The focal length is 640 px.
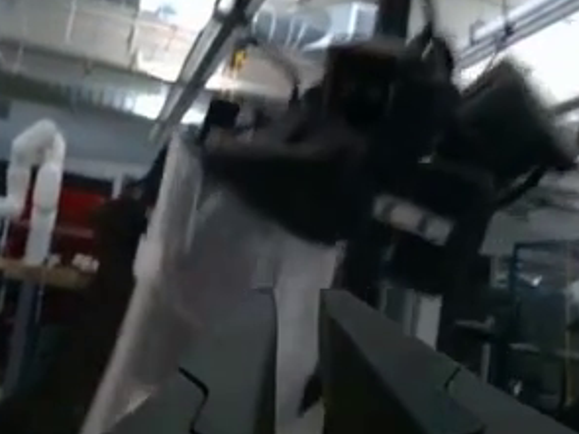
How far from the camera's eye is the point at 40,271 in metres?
2.490

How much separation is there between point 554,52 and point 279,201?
4055 mm

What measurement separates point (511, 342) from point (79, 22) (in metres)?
3.916

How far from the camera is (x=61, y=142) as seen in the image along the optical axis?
2.590 metres

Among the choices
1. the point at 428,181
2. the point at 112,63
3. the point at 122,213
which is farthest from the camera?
the point at 112,63

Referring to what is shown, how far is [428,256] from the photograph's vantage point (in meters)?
0.304

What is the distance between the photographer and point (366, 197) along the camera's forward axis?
1.061 ft

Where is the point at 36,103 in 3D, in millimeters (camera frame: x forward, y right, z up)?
(4670, -1921, 862)

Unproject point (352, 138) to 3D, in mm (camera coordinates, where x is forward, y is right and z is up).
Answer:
(322, 31, 40)

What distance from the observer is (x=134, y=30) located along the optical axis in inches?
173.46

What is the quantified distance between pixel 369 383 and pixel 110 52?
182.10 inches

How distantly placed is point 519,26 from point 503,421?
12.552 ft

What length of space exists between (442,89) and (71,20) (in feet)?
14.534

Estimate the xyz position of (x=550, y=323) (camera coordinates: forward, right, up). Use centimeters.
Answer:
(482.4, 191.2, -78.0)

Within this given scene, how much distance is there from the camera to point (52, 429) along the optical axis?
615mm

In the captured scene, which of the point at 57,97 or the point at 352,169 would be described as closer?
the point at 352,169

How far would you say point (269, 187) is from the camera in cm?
30.9

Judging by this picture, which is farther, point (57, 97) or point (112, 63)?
point (57, 97)

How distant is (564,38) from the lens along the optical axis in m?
3.782

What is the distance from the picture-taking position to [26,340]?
2.546 m

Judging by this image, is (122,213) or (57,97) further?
(57,97)

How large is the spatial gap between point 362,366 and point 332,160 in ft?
0.780

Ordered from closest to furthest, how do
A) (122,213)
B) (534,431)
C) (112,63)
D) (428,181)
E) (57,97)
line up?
(534,431)
(428,181)
(122,213)
(112,63)
(57,97)
